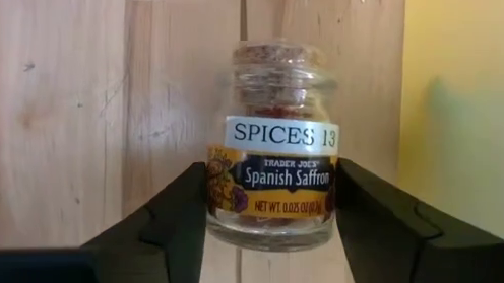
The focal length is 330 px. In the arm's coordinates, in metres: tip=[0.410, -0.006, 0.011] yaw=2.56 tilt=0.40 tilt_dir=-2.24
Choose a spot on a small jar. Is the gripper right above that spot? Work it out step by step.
Small jar: at (274, 135)
Spot straight below the gripper: (276, 179)
Offset right in the image ≈ -0.004 m
Offset up in the image ≈ 0.014 m
Image right, in the arm's axes = (cos(yaw), sin(yaw)) = (cos(2.56), sin(2.56)) = (-0.836, 0.549)
Image up, in the arm's axes = (-sin(yaw), cos(yaw)) = (-0.549, -0.836)
Move = offset right * image right + offset up * image up = -0.004 * (-0.836, 0.549) + 0.014 * (-0.549, -0.836) = (-0.004, -0.014) m
Target = tip + move = (0.410, -0.006) + (-0.004, -0.014) = (0.406, -0.020) m
Distance to move = sqrt((-0.004)^2 + (-0.014)^2) = 0.015 m
Lined up (within 0.02 m)? 0.015 < 0.02, so yes
